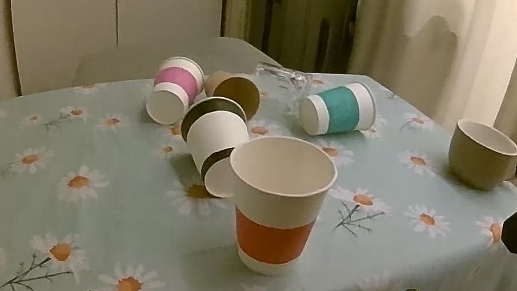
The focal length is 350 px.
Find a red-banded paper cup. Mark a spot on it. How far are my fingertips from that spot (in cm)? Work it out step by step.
Where the fingertips would meet: pixel (253, 289), depth ≈ 13.1 cm
Red-banded paper cup: pixel (278, 208), depth ≈ 22.3 cm
Ahead = object depth - fingertip depth = 22.3 - 13.1 = 9.2 cm
Right of the fingertips ≈ 1.6 cm
Down from the fingertips ≈ -2.7 cm
Distance = √(ahead² + right² + down²) = √(9.2² + 1.6² + (-2.7)²) = 9.7 cm
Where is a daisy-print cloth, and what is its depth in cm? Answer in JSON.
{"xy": [52, 214], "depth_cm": 30.3}
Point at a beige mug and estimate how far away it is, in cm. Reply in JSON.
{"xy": [481, 154], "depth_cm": 37.9}
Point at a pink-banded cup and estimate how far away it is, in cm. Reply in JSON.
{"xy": [175, 88], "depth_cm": 43.8}
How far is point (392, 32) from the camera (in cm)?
106.7
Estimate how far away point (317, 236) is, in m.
0.319
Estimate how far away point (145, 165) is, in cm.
38.2
